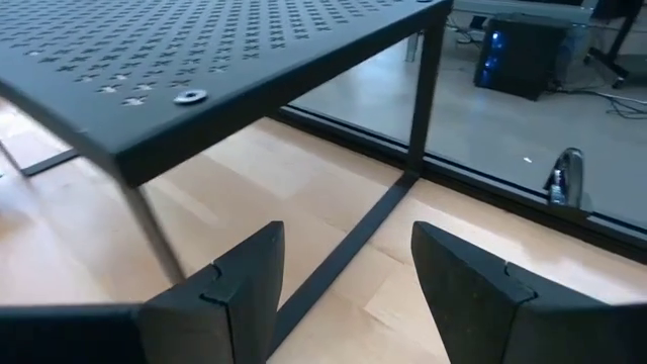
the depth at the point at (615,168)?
150.7 cm
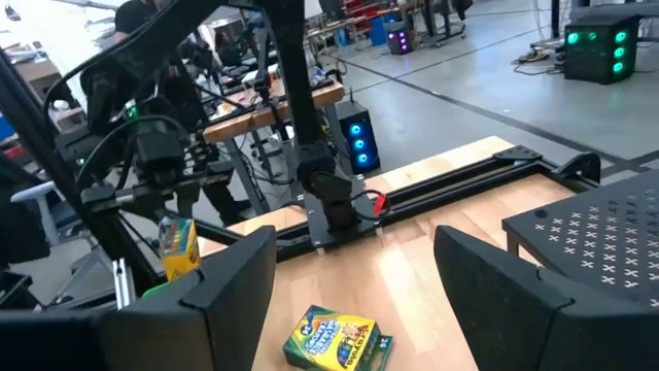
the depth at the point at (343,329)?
40.0 cm
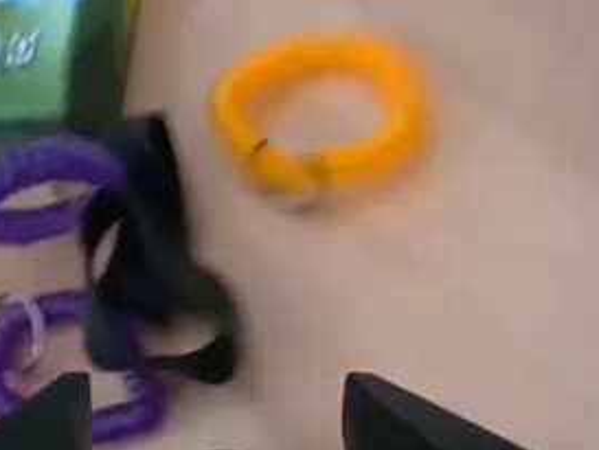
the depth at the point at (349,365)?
17.0 cm
